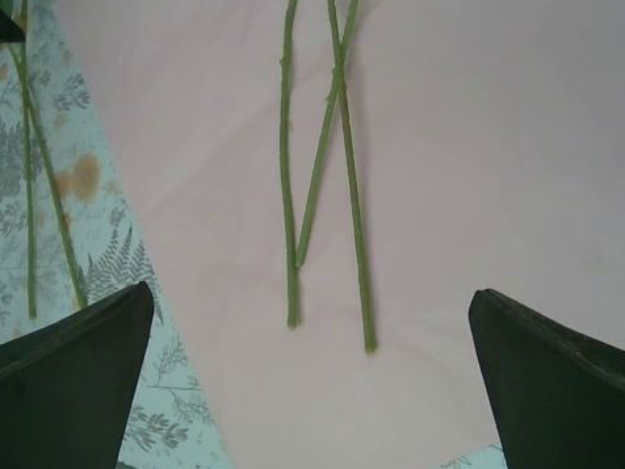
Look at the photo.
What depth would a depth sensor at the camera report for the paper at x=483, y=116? approximately 28.6 centimeters
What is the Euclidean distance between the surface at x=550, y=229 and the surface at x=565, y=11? approximately 11.3 centimeters
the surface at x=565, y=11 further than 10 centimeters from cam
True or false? true
